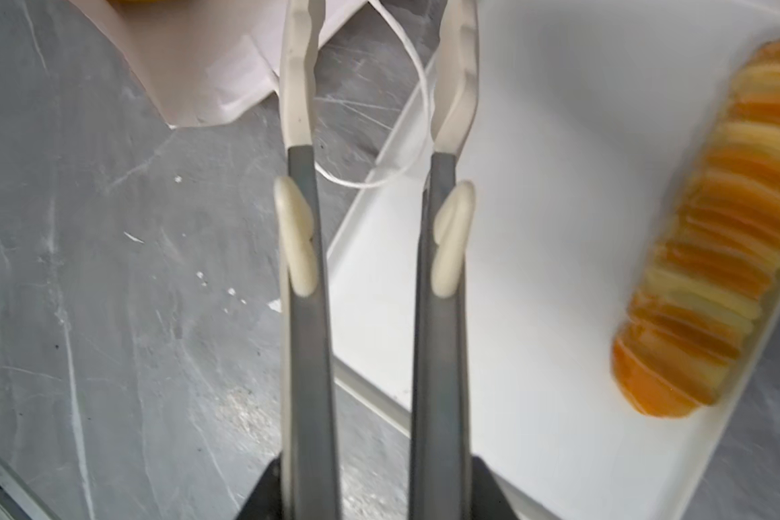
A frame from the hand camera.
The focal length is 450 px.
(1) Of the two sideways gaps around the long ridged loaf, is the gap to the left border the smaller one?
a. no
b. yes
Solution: a
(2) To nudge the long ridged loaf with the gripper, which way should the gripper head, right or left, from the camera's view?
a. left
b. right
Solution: b
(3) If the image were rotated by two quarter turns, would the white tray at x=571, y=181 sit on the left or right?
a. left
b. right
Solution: a
